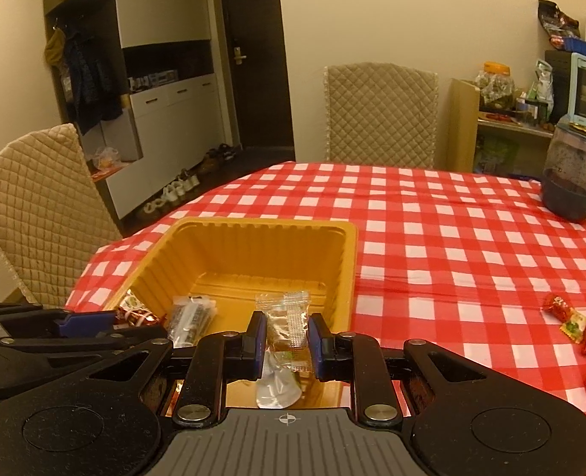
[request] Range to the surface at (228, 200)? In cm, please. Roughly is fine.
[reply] The surface at (228, 200) lies at roughly 57 cm from the camera.
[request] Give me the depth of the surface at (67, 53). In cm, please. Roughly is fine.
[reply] In this image, the depth of the surface at (67, 53) is roughly 147 cm.
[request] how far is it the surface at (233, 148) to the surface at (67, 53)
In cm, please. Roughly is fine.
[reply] In the real scene, the surface at (233, 148) and the surface at (67, 53) are separated by 199 cm, point to point.
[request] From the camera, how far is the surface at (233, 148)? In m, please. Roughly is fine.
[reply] Measured from the camera, the surface at (233, 148) is 3.22 m away.
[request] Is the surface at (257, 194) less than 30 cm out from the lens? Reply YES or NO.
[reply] NO
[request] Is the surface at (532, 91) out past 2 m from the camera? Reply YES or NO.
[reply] NO
